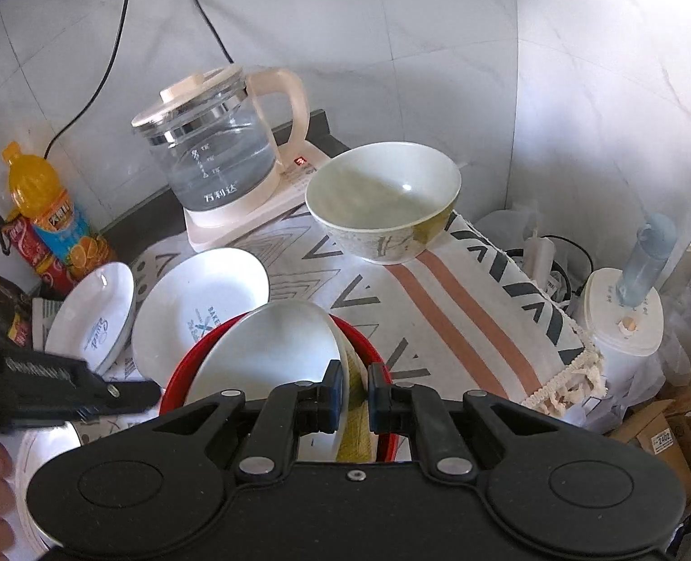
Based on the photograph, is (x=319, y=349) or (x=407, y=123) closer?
(x=319, y=349)

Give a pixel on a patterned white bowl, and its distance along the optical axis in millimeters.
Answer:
[384, 198], 376 millimeters

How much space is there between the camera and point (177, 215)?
1.580ft

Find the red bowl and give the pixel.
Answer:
(366, 342)

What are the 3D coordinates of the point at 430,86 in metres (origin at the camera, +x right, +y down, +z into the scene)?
(0.171, -0.400, 0.598)

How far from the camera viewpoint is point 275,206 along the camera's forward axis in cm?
40.5

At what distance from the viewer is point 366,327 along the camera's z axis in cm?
29.4

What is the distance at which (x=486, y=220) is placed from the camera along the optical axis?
0.908m

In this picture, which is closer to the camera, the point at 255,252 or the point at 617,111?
the point at 255,252

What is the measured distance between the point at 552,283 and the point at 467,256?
1.658 feet

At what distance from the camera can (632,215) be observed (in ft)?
1.843

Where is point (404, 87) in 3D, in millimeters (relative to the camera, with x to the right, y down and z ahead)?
(113, -378, 576)

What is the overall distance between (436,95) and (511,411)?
707mm

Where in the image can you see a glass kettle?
(212, 148)

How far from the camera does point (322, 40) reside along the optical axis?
0.450 meters

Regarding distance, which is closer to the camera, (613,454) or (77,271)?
(613,454)

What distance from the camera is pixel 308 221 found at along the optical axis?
1.330 feet

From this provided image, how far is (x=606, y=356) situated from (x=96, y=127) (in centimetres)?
94.4

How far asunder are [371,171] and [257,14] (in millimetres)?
321

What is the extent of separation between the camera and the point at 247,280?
1.134ft
